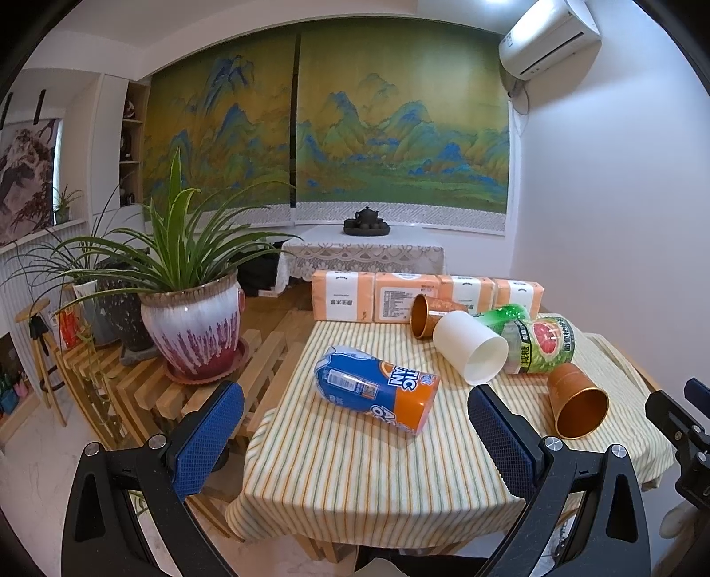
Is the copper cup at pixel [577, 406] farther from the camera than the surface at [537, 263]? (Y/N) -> N.
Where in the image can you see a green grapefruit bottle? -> [537, 344]
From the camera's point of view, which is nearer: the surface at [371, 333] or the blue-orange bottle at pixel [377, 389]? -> The blue-orange bottle at pixel [377, 389].
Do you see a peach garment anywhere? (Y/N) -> N.
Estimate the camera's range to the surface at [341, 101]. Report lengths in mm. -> 1444 mm.
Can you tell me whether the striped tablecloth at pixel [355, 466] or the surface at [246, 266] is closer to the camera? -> The striped tablecloth at pixel [355, 466].
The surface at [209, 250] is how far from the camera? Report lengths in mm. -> 345 mm.
